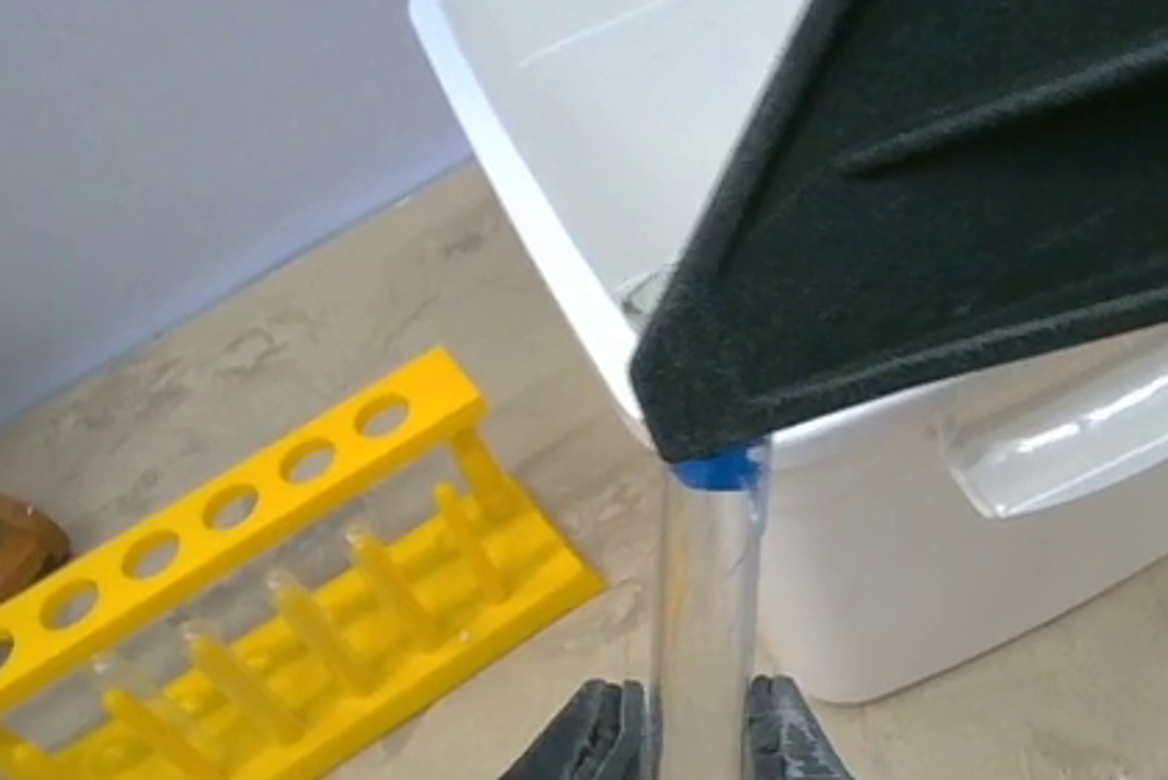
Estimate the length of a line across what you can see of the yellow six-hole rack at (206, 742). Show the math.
Physical size ≈ 11.4 cm
Opposite edges: (154, 517), (319, 773)
Size in the image = √((319 − 154)² + (773 − 517)²) = 305 px
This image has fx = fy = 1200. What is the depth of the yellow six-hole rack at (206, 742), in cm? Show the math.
Depth = focal length × physical size / size in the image = 1200 × 11.4 / 305 = 44.9 cm
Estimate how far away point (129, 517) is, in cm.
57.6
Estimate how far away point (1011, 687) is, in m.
0.437
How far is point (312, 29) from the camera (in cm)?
65.1
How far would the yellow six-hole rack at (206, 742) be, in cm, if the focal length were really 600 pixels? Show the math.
Depth = focal length × physical size / size in the image = 600 × 11.4 / 305 = 22.4 cm
